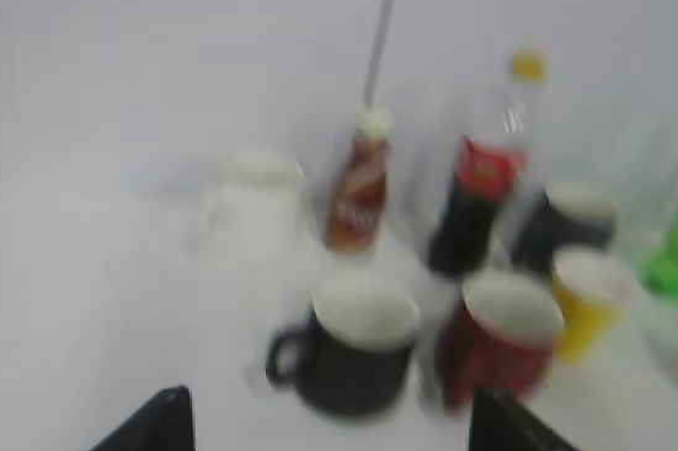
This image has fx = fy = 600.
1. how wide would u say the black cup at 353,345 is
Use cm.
Approximately 8 cm.
